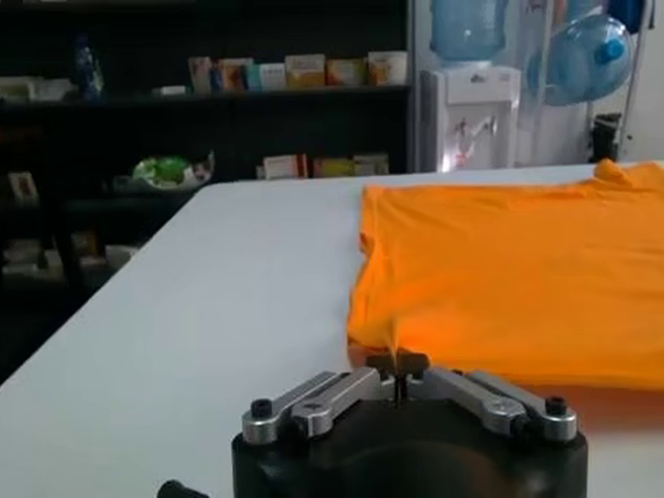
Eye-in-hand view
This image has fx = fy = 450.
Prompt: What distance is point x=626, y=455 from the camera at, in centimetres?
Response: It's about 20.8 cm away.

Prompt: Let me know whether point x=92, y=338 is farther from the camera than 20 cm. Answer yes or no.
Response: yes

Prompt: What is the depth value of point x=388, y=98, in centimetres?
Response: Its depth is about 183.7 cm.

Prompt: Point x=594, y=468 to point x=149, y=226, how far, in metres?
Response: Somewhere around 2.114 m.

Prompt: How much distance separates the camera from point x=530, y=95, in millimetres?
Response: Depth: 1610 mm.

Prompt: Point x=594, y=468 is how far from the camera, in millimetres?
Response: Maybe 204 mm.

